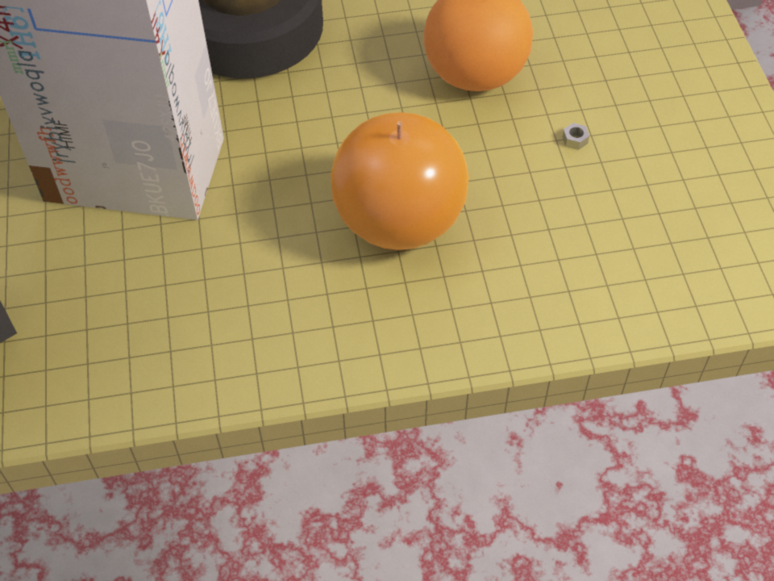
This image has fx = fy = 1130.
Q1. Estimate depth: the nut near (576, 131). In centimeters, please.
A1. Roughly 63.6 centimeters.

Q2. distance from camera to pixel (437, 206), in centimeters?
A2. It's about 55.2 centimeters away.

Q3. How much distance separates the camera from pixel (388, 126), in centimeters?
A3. I'd estimate 55.8 centimeters.

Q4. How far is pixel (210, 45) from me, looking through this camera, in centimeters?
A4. It's about 64.5 centimeters away.

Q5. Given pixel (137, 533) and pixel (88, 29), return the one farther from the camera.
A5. Probably pixel (137, 533).

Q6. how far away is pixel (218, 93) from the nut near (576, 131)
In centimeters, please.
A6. About 20.8 centimeters apart.

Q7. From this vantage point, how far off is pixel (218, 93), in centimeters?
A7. 66.0 centimeters from the camera.

